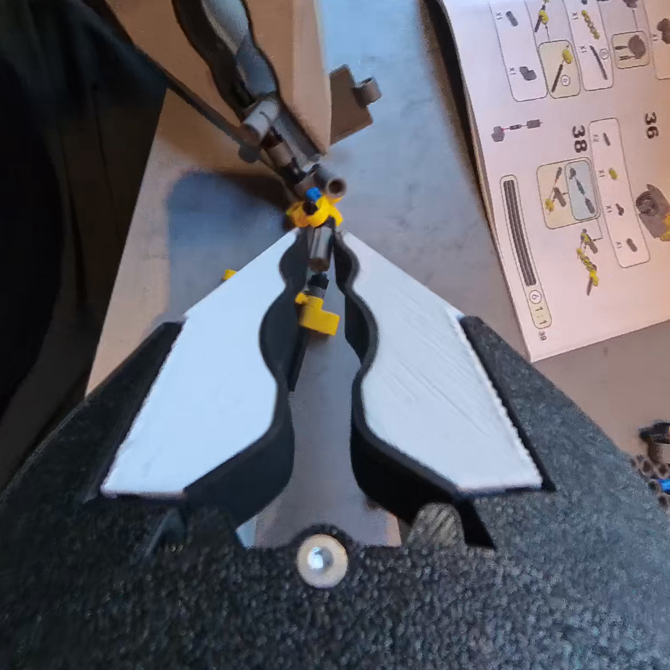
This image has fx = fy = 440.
* **closer to viewer the spot at (257, 155) vs the spot at (172, 60):** The spot at (172, 60)
* **camera depth of the spot at (561, 620):** 5 cm
* **the spot at (334, 324) vs the spot at (149, 384) nearer camera:** The spot at (149, 384)
* **the spot at (318, 427) observed depth:** 18 cm
* **depth reading for the spot at (551, 197):** 20 cm
* **line length the spot at (551, 197) to the spot at (149, 384):** 19 cm
* **3D distance between the spot at (257, 155) and the spot at (318, 427):** 11 cm
